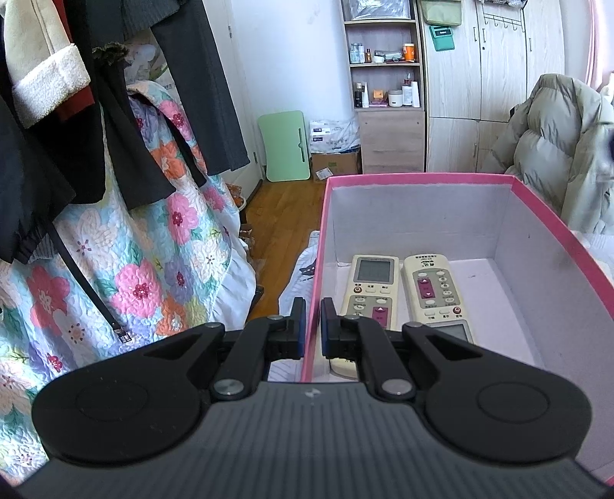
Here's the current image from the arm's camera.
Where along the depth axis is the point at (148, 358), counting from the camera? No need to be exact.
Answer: Somewhere near 64 mm.
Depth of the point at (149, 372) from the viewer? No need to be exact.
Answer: I'd estimate 59 mm.
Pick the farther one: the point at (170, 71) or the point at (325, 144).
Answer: The point at (325, 144) is farther.
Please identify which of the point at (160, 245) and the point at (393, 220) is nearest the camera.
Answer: the point at (393, 220)
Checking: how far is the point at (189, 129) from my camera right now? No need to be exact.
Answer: 804 mm, roughly.
